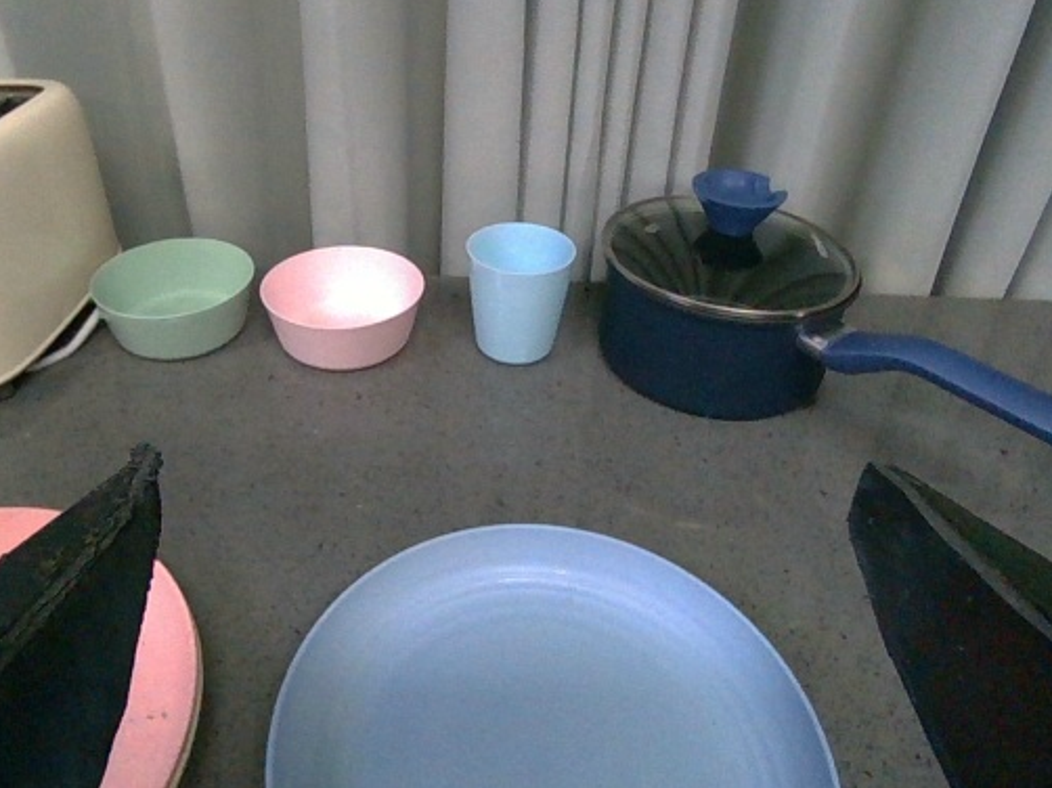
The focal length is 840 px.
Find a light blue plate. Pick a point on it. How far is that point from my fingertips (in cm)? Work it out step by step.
Where the fingertips would meet: at (497, 486), depth ≈ 10.0 cm
Light blue plate: at (522, 657), depth ≈ 38.4 cm
Ahead = object depth - fingertip depth = 38.4 - 10.0 = 28.4 cm
Right of the fingertips ≈ 3.4 cm
Down from the fingertips ≈ 14.3 cm
Distance = √(ahead² + right² + down²) = √(28.4² + 3.4² + 14.3²) = 32.0 cm
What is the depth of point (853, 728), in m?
0.36
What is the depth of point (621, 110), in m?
0.61
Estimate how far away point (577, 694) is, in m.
0.37
